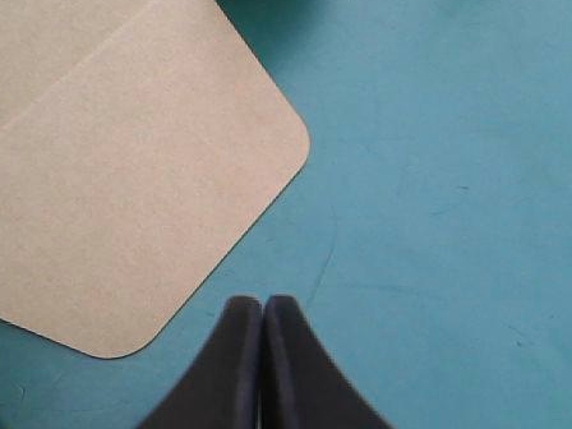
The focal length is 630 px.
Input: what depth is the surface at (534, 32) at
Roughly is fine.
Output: Approximately 30 cm
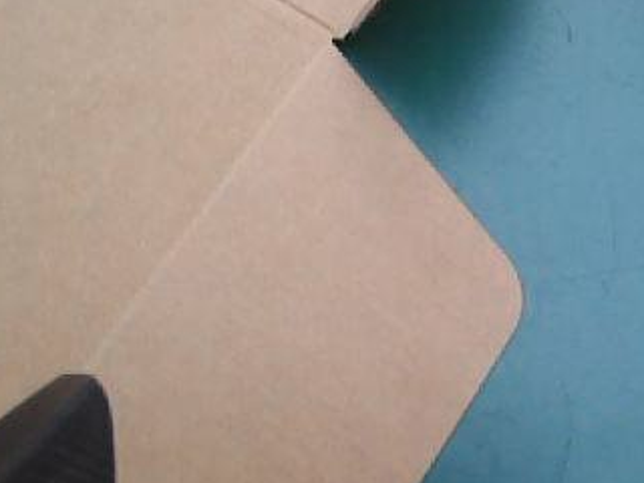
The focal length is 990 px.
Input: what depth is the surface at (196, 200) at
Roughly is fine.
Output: Approximately 31 cm
